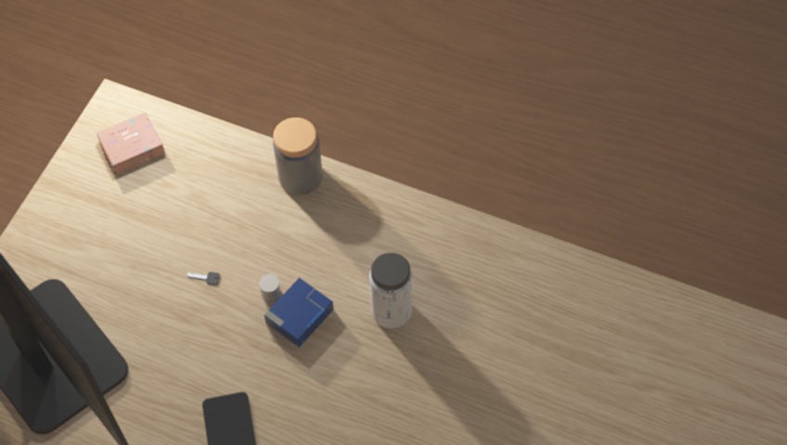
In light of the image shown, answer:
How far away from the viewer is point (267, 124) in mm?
3129

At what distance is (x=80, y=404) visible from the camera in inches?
76.50

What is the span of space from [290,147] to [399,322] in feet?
1.046

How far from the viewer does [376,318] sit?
2000 millimetres

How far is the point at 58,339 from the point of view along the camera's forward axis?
61.71 inches

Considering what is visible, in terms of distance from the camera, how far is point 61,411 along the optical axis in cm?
193.8

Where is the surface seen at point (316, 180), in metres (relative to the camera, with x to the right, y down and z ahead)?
(-0.124, -0.068, 2.117)

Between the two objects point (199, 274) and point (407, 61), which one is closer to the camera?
point (199, 274)

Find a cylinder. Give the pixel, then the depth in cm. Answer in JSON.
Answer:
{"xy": [269, 287], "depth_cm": 201.5}

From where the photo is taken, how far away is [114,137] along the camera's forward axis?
216.4cm

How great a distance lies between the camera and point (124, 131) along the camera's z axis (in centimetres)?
217.0

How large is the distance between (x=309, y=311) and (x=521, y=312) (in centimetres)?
32.7

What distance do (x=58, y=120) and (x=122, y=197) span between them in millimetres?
1086

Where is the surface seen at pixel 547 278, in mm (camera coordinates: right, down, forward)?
(241, 88, 2052)

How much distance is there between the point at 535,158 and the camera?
307.0 cm

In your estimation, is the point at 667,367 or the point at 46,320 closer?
the point at 46,320

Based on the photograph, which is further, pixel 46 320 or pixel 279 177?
pixel 279 177

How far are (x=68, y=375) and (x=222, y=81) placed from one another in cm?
148.5

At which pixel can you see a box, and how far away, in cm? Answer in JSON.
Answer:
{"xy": [130, 143], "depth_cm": 215.8}
